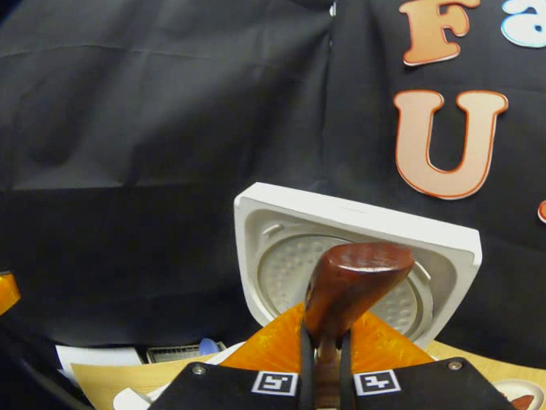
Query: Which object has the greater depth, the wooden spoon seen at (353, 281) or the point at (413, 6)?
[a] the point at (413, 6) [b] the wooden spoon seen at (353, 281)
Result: [a] the point at (413, 6)
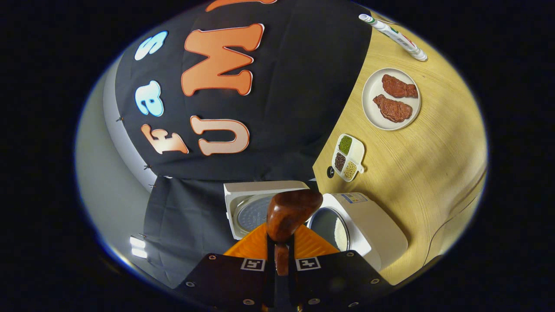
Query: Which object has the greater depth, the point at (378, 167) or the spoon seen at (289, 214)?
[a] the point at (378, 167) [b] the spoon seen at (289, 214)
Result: [a] the point at (378, 167)
